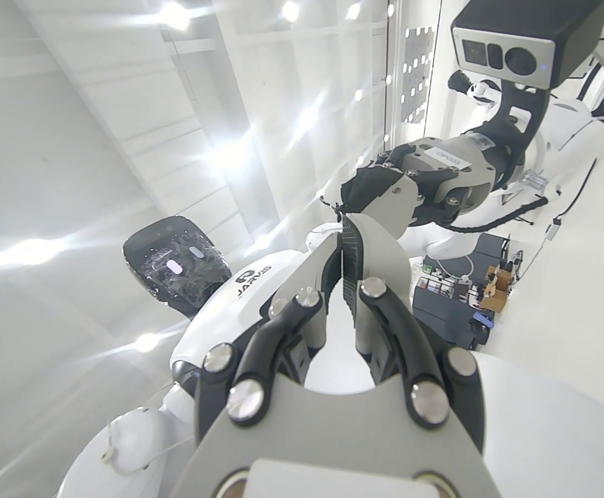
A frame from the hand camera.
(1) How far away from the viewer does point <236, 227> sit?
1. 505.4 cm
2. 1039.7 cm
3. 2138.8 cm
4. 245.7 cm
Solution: 1
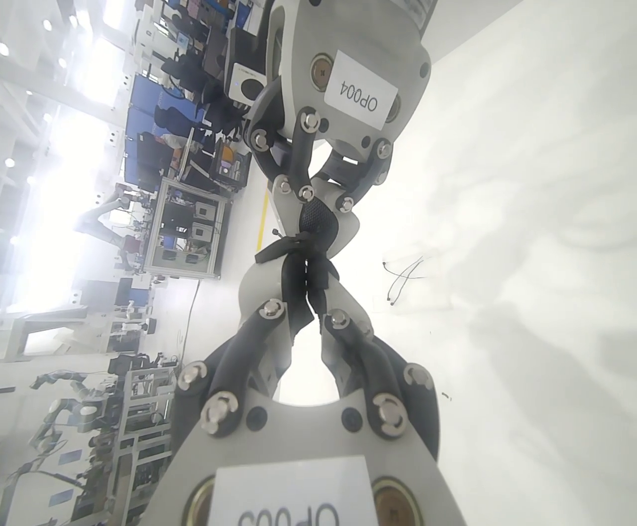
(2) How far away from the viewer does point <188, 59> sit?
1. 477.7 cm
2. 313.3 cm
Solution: 2
